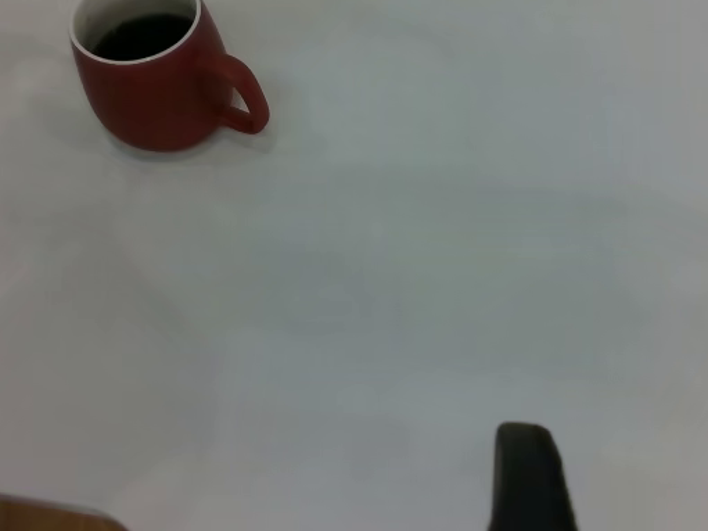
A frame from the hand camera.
Along the viewing direction, how far away is point (430, 230)? A rough figure will do.
21 in
Along the viewing direction, how far away is point (93, 96)? A rough figure will do.
21 in
Along the viewing direction, how far away is point (24, 347)? A rough figure will do.
20 in
